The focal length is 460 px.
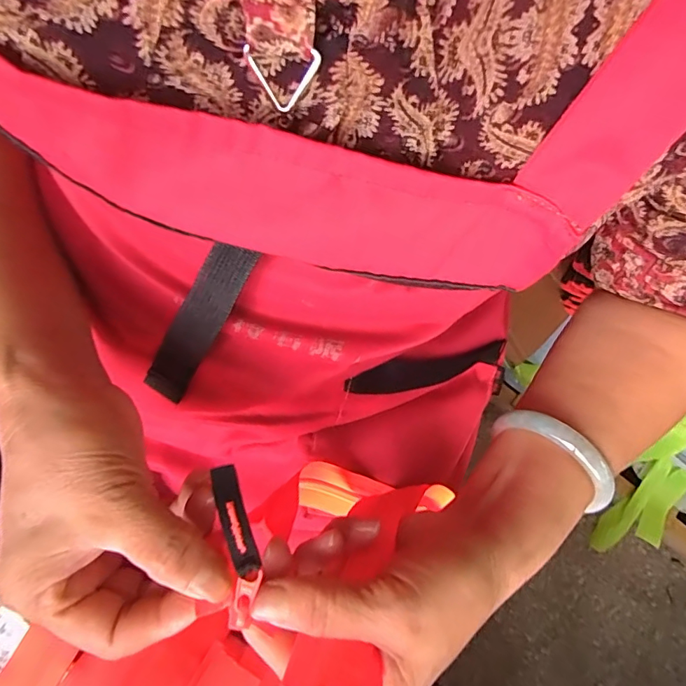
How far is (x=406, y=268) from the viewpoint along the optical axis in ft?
0.648

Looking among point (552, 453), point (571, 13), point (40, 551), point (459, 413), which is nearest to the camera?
point (571, 13)

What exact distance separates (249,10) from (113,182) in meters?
0.076

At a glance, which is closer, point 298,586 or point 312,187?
point 312,187

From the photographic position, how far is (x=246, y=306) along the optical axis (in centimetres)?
24.6

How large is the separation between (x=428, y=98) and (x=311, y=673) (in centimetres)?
21.8

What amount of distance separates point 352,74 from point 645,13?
8.8cm

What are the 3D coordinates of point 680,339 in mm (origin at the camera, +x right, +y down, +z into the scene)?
(193, -2, 262)

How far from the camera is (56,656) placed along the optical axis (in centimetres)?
28.1

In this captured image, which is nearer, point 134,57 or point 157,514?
point 134,57

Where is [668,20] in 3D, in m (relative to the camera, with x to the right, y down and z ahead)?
(0.094, -0.093, 0.132)

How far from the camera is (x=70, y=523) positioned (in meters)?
0.177

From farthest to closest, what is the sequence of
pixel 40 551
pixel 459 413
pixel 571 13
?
pixel 459 413 > pixel 40 551 > pixel 571 13

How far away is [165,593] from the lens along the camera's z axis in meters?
0.197

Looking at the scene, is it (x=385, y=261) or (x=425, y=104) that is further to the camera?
(x=385, y=261)

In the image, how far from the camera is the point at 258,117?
16.7 cm

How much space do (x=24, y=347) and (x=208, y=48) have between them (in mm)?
148

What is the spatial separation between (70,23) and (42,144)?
0.151 feet

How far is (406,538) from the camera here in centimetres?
22.4

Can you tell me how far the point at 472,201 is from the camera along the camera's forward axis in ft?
0.565

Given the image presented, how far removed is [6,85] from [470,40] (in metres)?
0.152

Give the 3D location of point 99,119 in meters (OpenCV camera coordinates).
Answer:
(-0.081, -0.074, 0.151)

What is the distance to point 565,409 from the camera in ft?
0.850
